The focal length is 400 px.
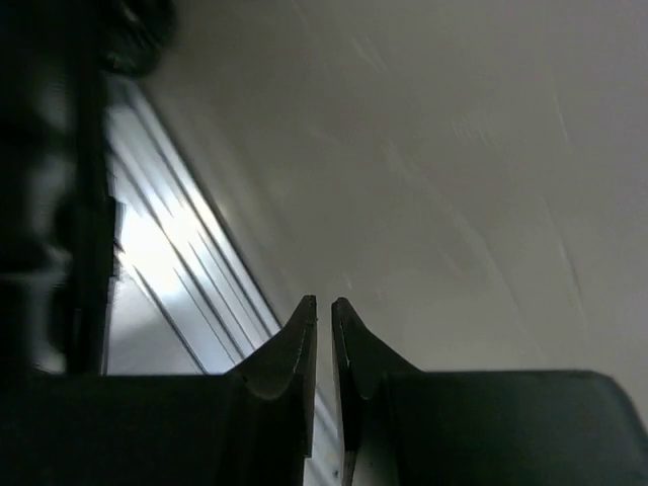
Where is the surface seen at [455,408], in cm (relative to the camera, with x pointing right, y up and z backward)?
(1.1, -1.4, -3.4)

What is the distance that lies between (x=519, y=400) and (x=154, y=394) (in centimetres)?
3.1

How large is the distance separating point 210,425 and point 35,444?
0.54 inches

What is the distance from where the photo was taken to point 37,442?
0.031 meters

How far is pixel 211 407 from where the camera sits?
3.9 cm

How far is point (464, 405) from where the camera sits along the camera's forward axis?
0.033m

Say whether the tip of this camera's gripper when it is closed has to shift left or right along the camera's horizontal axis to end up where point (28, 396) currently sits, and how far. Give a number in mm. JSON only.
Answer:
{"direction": "left", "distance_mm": 23}

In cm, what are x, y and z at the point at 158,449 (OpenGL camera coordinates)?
(-1.4, -1.6, -3.1)

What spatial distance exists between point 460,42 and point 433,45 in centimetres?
1.4

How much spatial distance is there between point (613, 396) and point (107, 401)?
0.139ft

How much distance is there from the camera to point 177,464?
33 mm

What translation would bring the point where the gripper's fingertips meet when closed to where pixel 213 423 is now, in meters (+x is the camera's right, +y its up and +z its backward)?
(-0.009, 0.004, 0.110)

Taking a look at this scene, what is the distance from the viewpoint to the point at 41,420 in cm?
3.2

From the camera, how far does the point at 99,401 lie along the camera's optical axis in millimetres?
33

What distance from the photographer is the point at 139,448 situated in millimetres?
30

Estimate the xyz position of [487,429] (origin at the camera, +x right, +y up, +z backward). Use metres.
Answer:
(0.012, -0.014, -0.031)

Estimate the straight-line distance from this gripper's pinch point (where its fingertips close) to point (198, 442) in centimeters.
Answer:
11.2

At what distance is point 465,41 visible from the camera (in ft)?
0.696

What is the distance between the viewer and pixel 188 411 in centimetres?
3.6

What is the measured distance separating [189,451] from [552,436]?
30 mm
